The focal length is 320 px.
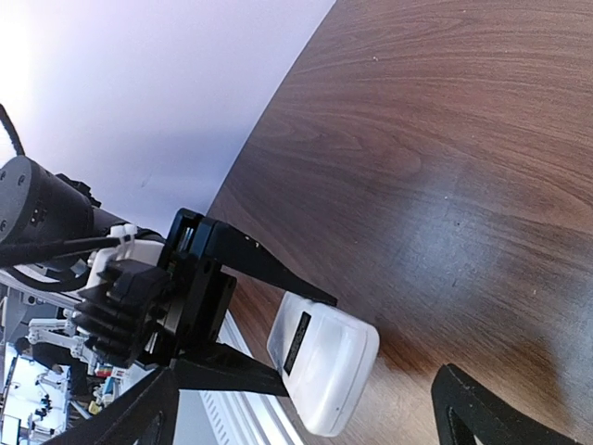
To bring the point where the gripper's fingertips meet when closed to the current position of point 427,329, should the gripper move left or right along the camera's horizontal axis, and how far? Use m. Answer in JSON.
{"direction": "right", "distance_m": 0.090}

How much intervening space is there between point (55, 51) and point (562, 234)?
0.797 m

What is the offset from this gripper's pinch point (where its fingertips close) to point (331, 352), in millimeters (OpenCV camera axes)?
(11, 0, 29)

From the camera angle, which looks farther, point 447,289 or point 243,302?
point 243,302

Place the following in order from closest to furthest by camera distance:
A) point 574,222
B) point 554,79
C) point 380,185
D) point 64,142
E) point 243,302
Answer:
point 574,222 < point 554,79 < point 380,185 < point 243,302 < point 64,142

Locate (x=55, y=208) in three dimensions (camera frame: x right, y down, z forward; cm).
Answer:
(-13.8, -0.7, 14.0)

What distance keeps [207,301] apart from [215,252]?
0.032 metres

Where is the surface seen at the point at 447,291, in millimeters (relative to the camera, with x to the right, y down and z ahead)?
(106, 51, 207)

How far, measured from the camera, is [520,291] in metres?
0.165

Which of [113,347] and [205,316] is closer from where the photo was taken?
[113,347]

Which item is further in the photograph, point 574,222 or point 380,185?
point 380,185

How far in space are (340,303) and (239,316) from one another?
0.176m

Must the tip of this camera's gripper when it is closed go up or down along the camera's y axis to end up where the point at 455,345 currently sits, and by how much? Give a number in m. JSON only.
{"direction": "down", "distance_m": 0.030}

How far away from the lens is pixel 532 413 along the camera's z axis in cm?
12.6

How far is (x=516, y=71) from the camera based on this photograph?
0.703 ft

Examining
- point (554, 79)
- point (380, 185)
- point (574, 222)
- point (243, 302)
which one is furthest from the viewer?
point (243, 302)

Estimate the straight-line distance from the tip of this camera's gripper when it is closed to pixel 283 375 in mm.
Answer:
77

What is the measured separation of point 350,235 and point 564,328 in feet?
0.686

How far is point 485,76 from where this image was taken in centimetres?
24.1

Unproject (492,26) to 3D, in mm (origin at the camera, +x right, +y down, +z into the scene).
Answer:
(205, -208, 249)

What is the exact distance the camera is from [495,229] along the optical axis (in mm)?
195

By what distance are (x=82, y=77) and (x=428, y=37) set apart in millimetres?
619

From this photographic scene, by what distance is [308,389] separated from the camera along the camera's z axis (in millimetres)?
127

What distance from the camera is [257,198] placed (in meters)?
0.490

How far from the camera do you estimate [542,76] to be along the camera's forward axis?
0.192 m

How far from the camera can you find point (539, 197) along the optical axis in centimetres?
17.4

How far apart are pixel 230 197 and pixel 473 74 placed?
0.454 meters
